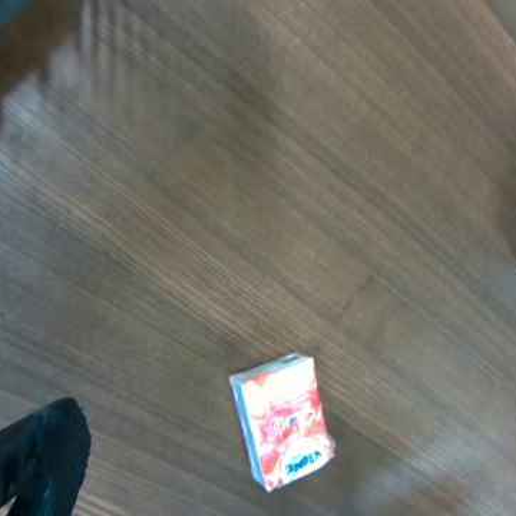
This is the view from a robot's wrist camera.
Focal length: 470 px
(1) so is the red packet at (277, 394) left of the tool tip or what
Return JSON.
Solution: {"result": true}
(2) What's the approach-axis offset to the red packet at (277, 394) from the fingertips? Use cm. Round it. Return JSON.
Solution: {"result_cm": 15}
